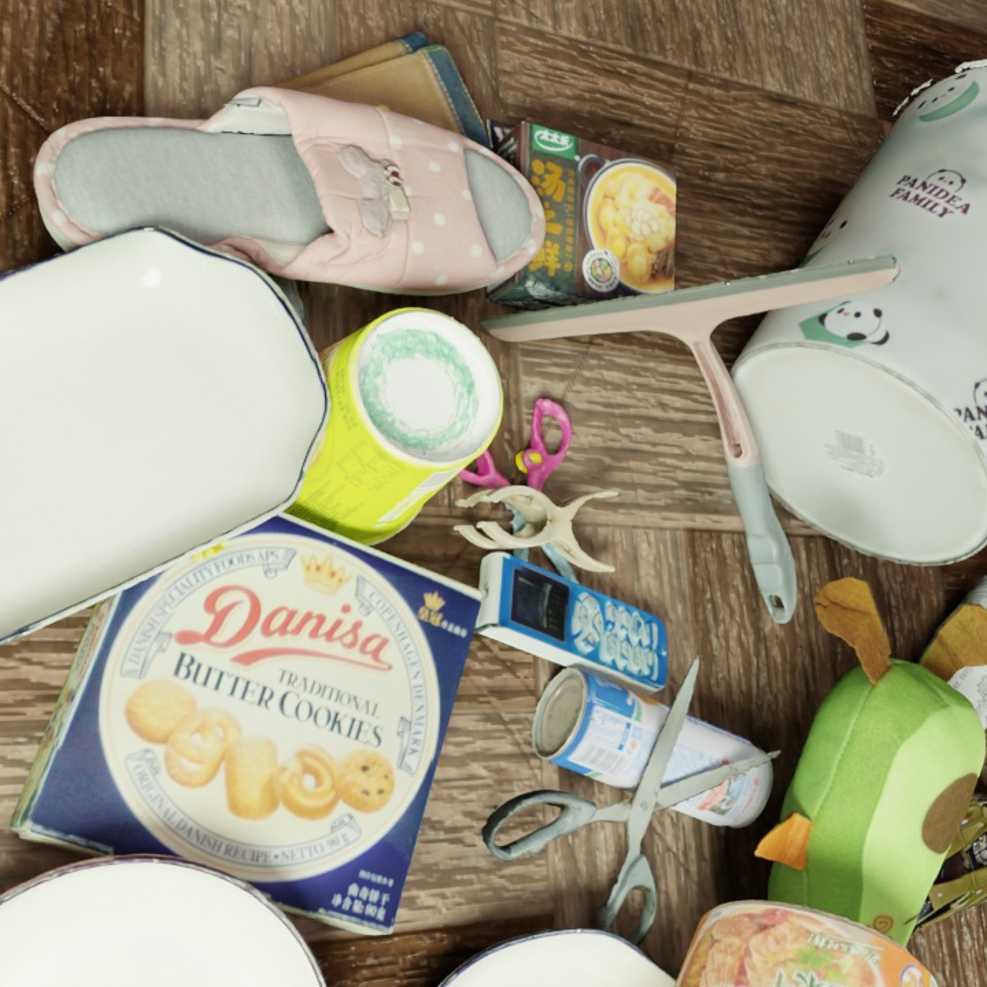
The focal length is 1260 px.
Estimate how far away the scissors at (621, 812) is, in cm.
68.0
